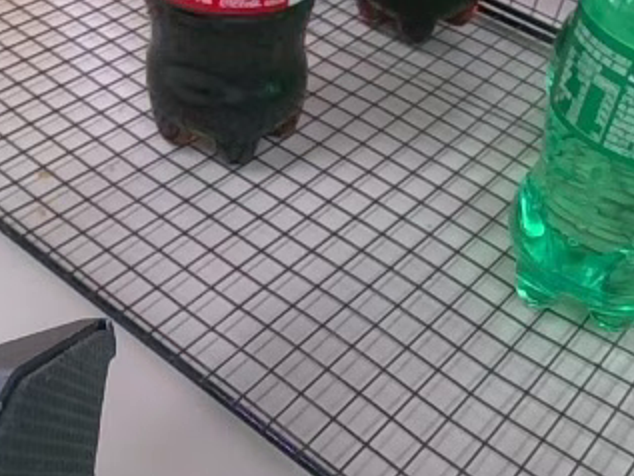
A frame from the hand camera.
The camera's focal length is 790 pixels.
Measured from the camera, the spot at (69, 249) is 0.282 m away.
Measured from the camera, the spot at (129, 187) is 0.310 m away.
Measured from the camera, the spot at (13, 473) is 0.069 m away.
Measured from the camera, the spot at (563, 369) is 0.265 m away.
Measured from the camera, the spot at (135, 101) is 0.352 m away.
